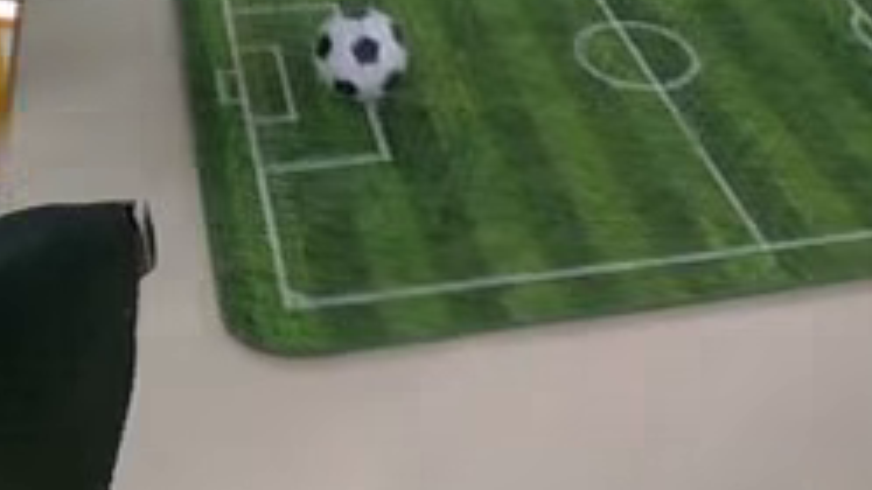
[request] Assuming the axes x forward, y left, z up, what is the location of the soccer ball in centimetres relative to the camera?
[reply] [33.9, 5.1, 2.9]
